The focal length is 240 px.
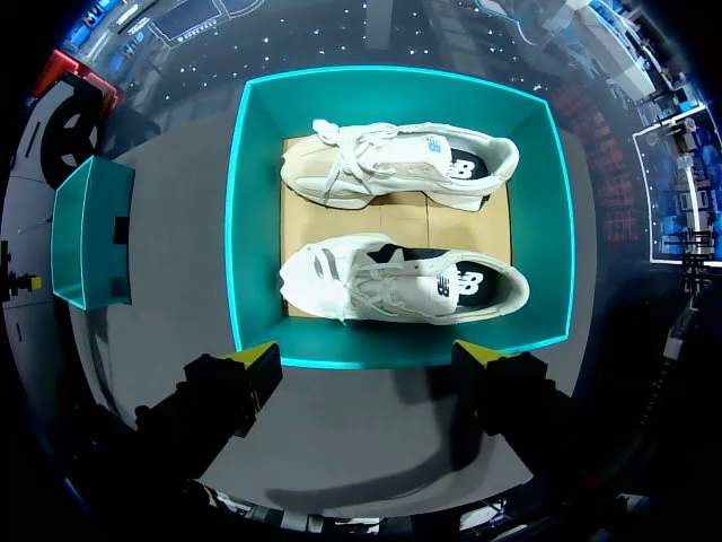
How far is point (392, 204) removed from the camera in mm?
329

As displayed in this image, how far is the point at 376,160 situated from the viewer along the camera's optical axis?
0.750ft

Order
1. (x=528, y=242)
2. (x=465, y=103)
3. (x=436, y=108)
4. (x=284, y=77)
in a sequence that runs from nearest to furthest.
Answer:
(x=284, y=77), (x=465, y=103), (x=436, y=108), (x=528, y=242)

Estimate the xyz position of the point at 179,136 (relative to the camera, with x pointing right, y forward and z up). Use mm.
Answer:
(-377, 325, 251)

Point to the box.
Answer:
(254,226)

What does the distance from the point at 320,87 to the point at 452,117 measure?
0.180 meters

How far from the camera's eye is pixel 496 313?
0.741ft

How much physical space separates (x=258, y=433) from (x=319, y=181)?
46.3cm

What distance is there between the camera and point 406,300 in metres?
0.232

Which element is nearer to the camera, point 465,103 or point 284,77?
point 284,77

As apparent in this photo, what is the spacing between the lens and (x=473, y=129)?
0.295 meters

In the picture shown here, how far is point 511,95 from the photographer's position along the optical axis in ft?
0.653

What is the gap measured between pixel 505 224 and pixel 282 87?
1.201 feet

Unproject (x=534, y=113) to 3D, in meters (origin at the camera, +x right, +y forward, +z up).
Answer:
(0.230, 0.219, 0.200)

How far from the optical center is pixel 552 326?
0.737 feet

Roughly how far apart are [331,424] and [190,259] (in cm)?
37.6

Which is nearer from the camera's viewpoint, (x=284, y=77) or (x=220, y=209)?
(x=284, y=77)

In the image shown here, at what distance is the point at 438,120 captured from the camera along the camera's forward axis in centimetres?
28.2
